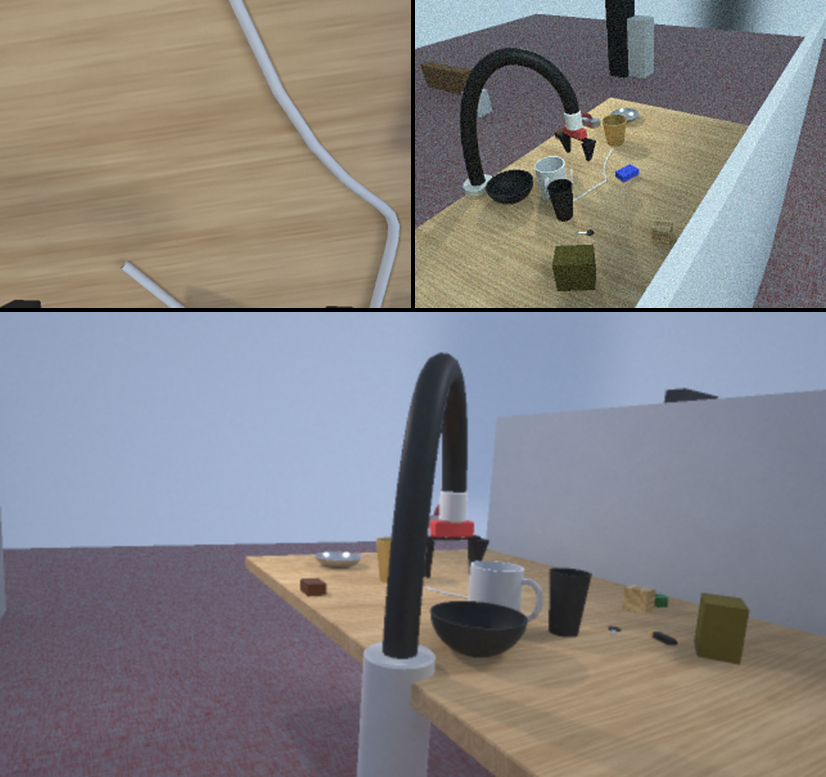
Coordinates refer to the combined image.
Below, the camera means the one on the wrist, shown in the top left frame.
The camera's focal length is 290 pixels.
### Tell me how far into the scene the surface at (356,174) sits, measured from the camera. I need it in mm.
147 millimetres

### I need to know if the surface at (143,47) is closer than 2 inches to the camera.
no

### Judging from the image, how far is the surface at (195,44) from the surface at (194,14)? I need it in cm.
1.2 centimetres

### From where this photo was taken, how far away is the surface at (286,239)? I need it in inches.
5.9 inches

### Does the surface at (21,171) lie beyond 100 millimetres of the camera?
yes

